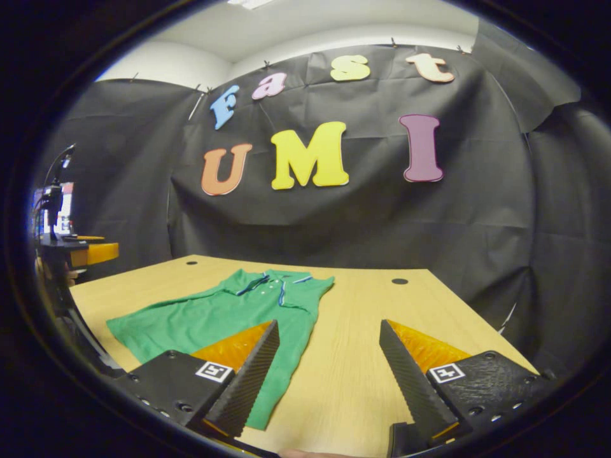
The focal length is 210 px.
(1) Depth ordering question: pixel x=447, y=250 in front of the shirt at pixel x=221, y=315 relative to the camera?
A. No B. Yes
Solution: A. No
(2) Depth ordering question: pixel x=443, y=289 in front of pixel x=338, y=275 relative to the camera?
A. Yes B. No
Solution: A. Yes
(3) Depth ordering question: pixel x=199, y=113 in front of pixel x=302, y=91 relative to the camera?
A. No B. Yes
Solution: A. No
(4) Depth ordering question: pixel x=237, y=104 in front of pixel x=328, y=310 relative to the camera?
A. Yes B. No
Solution: B. No
(5) Can you estimate how far the shirt at pixel x=221, y=315 is from pixel x=302, y=91?
A. 271.5 centimeters B. 429.9 centimeters C. 108.3 centimeters D. 171.5 centimeters
Solution: C. 108.3 centimeters
(6) Judging from the image, how far is pixel x=199, y=113 from pixel x=338, y=275?
A. 72.1 centimeters B. 147.4 centimeters
Solution: B. 147.4 centimeters
(7) I'm wondering how far pixel x=237, y=104 is from pixel x=443, y=289.
A. 143.0 centimeters B. 92.6 centimeters
Solution: A. 143.0 centimeters
